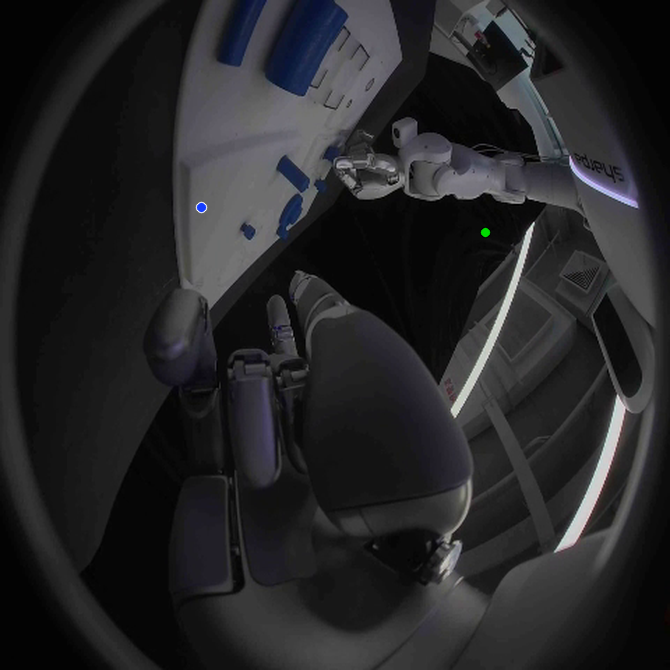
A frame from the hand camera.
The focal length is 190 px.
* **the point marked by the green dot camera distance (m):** 0.910
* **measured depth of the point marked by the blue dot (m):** 0.110
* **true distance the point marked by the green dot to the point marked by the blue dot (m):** 1.442
